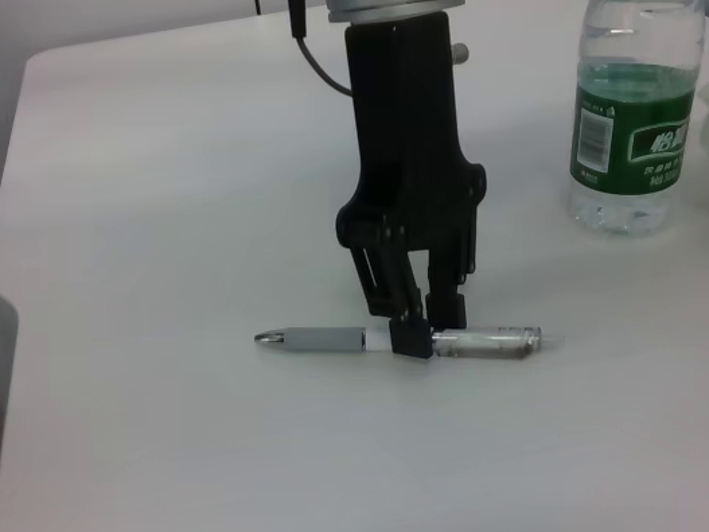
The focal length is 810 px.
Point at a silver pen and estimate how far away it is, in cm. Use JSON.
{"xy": [491, 342], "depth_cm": 38.8}
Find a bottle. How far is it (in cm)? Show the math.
Location: (643, 27)
Opposite edges: (578, 94), (692, 103)
Apparent size = √((692 - 578)² + (103 - 94)²) = 114 px
Actual size ≈ 5.5 cm
Distance from the camera = focal length · actual size / apparent size = 810 · 5.5 / 114 = 39.1 cm
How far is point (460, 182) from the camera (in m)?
0.347
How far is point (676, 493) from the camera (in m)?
0.315
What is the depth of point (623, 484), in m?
0.320
